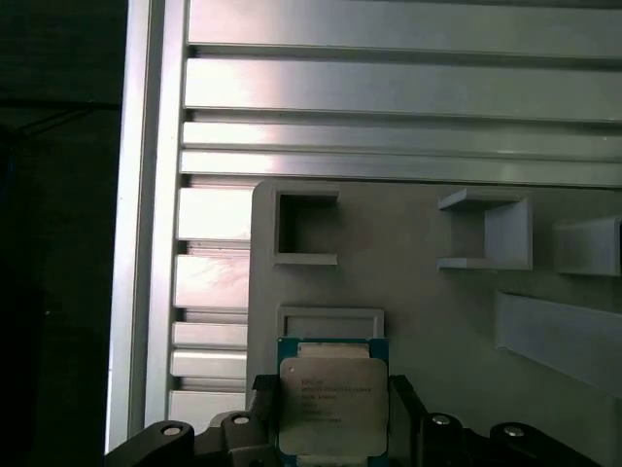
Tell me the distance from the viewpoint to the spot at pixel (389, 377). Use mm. 154mm
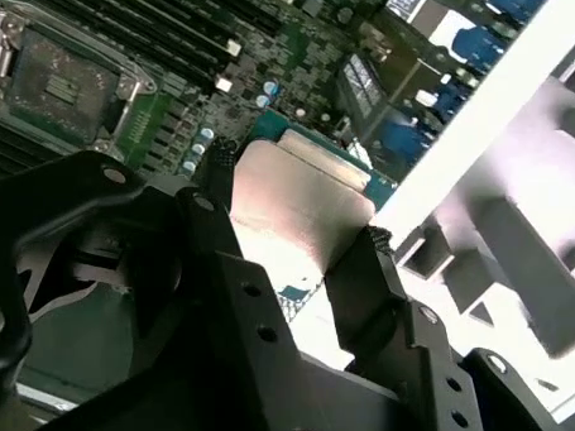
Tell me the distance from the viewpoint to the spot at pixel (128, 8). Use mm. 286mm
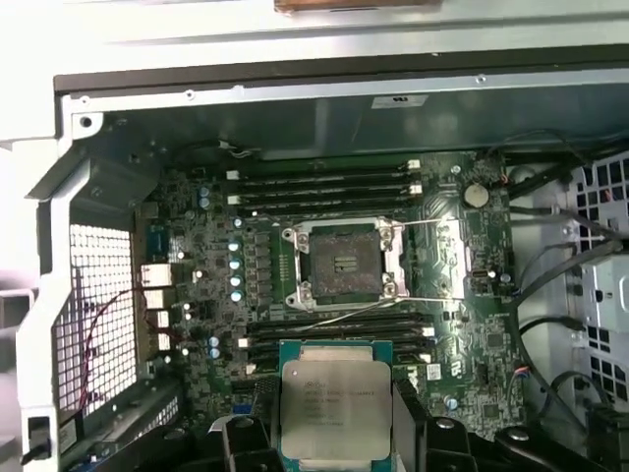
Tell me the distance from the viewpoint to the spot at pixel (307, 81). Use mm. 182mm
